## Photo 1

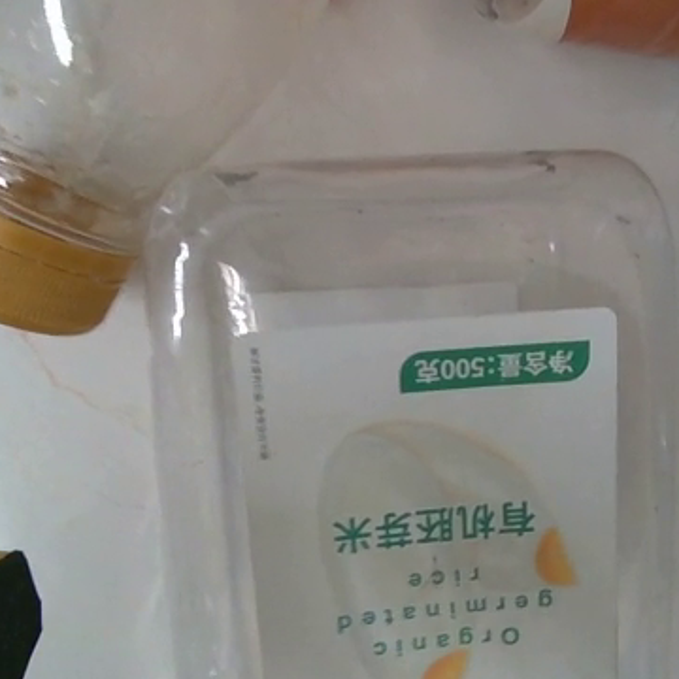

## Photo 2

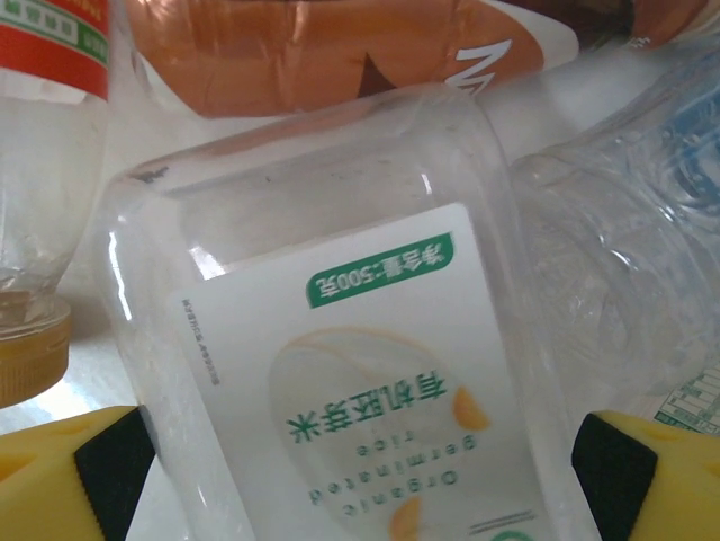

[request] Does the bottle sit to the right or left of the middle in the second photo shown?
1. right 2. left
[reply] 1.
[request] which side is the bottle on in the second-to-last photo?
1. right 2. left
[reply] 2.
